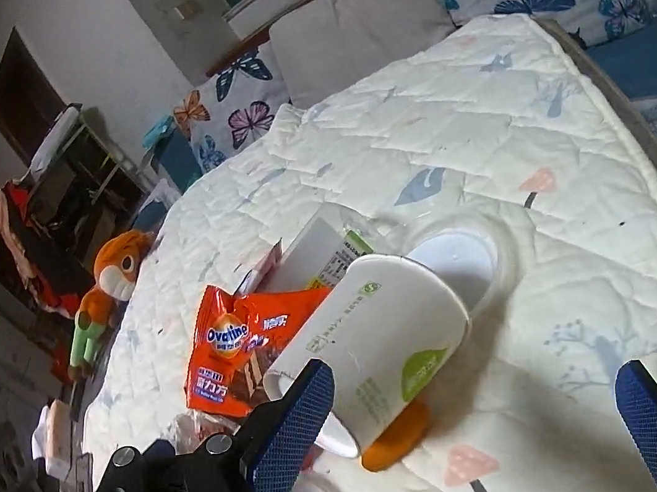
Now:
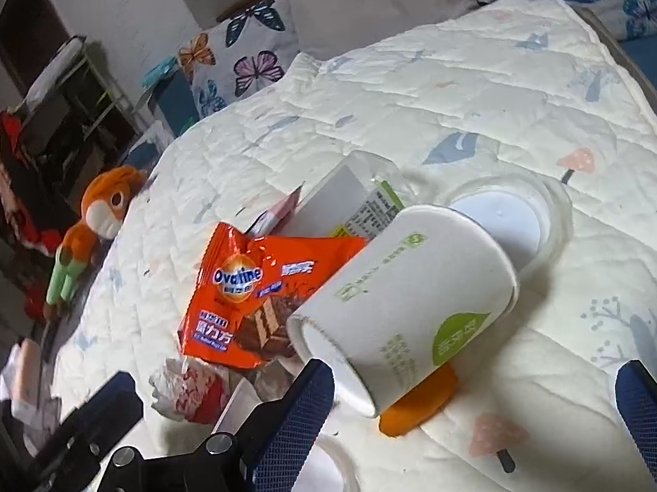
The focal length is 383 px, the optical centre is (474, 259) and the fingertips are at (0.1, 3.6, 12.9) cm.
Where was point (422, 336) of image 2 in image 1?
[389, 376]
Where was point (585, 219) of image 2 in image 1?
[548, 241]
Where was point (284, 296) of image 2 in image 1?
[266, 349]
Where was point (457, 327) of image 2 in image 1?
[420, 364]
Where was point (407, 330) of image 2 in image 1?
[376, 373]
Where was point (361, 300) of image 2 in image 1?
[330, 350]
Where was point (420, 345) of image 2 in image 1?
[389, 384]
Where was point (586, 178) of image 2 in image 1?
[548, 198]
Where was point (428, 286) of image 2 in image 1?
[387, 330]
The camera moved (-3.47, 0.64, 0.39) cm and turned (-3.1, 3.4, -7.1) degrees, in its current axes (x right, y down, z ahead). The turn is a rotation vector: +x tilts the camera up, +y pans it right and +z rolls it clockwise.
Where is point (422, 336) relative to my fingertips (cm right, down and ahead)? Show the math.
In image 1: (389, 376)
Lens distortion: too large to triangulate
Depth by eye ≈ 14.1 cm
Right of the camera = (x − centre x) × depth / focal length = (422 − 474) × 14.1 / 383 = -1.9 cm
Down from the camera = (y − centre y) × depth / focal length = (336 − 259) × 14.1 / 383 = 2.8 cm
From the fingertips = (right, down, depth) − fingertips = (-1.9, 2.8, 14.1) − (0.1, 3.6, 12.9) = (-2.0, -0.8, 1.2) cm
Between the fingers? maybe
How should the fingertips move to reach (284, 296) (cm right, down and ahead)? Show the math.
In image 1: (266, 349)
Lens distortion: too large to triangulate
Depth by eye ≈ 17.6 cm
Right of the camera ≈ -9.6 cm
Down from the camera ≈ 1.9 cm
From the fingertips = (right, down, depth) − fingertips = (-9.6, 1.9, 17.6) − (0.1, 3.6, 12.9) = (-9.7, -1.7, 4.7) cm
Between the fingers? no
